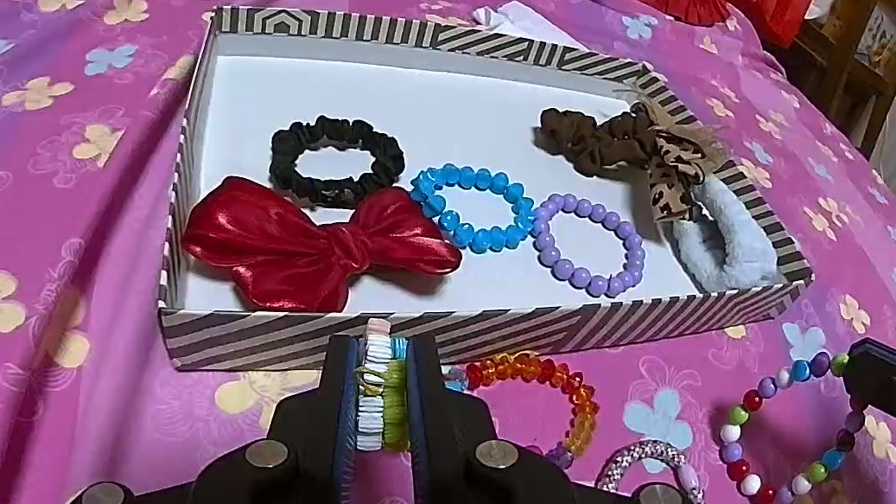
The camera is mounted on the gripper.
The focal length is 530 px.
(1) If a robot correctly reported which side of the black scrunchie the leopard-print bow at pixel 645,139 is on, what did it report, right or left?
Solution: right
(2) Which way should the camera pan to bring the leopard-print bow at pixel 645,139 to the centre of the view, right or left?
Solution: right
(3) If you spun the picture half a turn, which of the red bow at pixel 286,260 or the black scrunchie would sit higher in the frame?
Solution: the red bow
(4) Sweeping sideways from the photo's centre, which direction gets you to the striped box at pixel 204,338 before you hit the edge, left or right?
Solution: left
